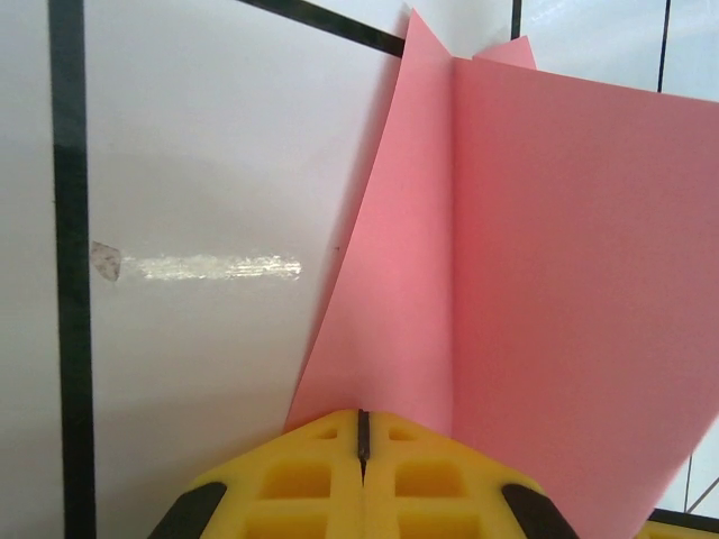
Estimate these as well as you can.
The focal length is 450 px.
What's the camera depth reading for pixel 418,288? (in centimetres) Tell me briefly.

Relative to the camera, pixel 418,288 sits at a depth of 10 cm.

How far away from the viewer does pixel 315,225 sit? (in centimetres) Tell me briefly.

From the viewpoint of this photo, pixel 315,225 is 8 cm away.

Which of the two, pixel 548,416 or pixel 253,240, is further from the camera? Tell me briefly.

Comparing how far pixel 548,416 and pixel 253,240 are from the camera, the farther is pixel 548,416.

Tell me the distance from the viewpoint to pixel 348,144. (in centimetres) Tell me briefly.

The estimated depth of pixel 348,144 from the camera is 9 cm.

At what distance from the camera does pixel 373,229 appear? (in centimetres) Tell me briefly.

Pixel 373,229 appears at a camera distance of 9 cm.

what is distance between pixel 548,416 and pixel 516,98
(in centimetres) Tell me briefly.

The segment joining pixel 548,416 and pixel 516,98 has a length of 7 cm.

Checking: how far is pixel 516,98 from my camera right now? (in centimetres) Tell me briefly.

Along the camera's viewing axis, pixel 516,98 is 10 cm out.

